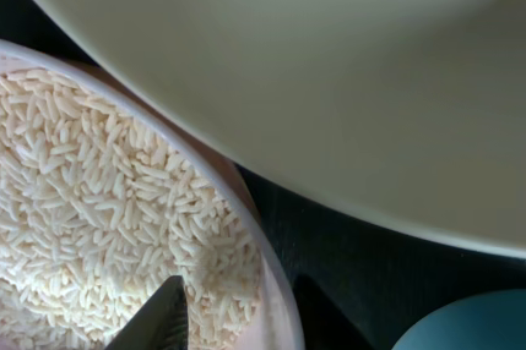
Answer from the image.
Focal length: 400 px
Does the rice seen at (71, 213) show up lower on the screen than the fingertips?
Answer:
no
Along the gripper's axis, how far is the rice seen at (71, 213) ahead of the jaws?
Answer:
~1.1 cm
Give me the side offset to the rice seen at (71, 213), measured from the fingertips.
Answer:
left 4.2 cm
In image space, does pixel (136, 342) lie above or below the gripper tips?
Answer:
below
